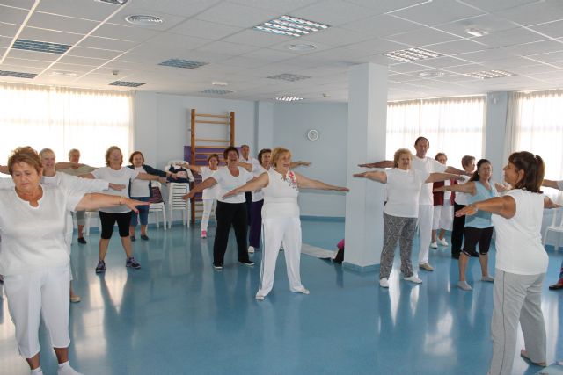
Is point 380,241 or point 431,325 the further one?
point 380,241

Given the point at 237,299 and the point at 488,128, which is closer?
the point at 237,299

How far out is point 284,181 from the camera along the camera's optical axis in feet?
15.3

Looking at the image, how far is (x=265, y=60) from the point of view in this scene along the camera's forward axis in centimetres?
601

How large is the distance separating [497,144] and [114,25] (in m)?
7.14

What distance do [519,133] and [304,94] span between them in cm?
418

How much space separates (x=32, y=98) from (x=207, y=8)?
6137 millimetres

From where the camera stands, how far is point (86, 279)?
5355 mm

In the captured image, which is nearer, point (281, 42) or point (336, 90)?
point (281, 42)

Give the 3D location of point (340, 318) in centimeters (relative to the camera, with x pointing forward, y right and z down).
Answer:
(424, 56, 124)

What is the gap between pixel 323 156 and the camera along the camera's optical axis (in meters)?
11.1

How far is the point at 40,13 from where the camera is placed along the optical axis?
4.05 m

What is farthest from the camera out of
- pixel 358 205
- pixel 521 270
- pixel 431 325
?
pixel 358 205

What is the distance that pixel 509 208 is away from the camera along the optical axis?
2.73 m

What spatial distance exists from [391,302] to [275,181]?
1.77 meters

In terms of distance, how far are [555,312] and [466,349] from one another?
160 centimetres

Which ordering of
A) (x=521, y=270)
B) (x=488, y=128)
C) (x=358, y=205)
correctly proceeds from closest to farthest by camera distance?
(x=521, y=270), (x=358, y=205), (x=488, y=128)

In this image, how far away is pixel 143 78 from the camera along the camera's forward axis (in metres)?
7.65

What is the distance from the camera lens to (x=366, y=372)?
320 cm

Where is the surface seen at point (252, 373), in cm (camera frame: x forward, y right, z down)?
(315, -21, 132)

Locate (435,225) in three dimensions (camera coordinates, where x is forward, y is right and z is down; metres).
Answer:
(7.84, 2.69, 0.66)

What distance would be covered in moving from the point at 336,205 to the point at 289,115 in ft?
8.39

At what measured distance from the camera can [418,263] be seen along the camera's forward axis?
6262 millimetres
